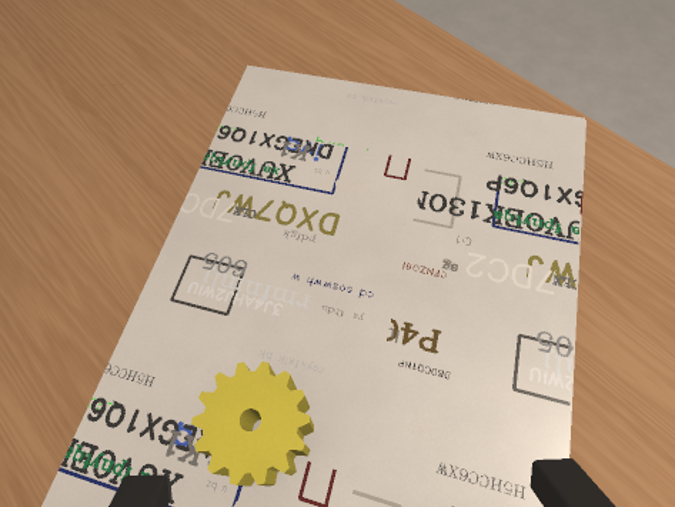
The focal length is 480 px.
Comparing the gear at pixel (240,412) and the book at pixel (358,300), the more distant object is the book.
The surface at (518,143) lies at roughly 21.6 cm from the camera.
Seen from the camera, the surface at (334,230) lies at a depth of 19.8 cm.
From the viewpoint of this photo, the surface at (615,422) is 17.4 cm away.
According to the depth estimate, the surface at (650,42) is 136.9 cm from the camera.
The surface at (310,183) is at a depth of 20.8 cm.
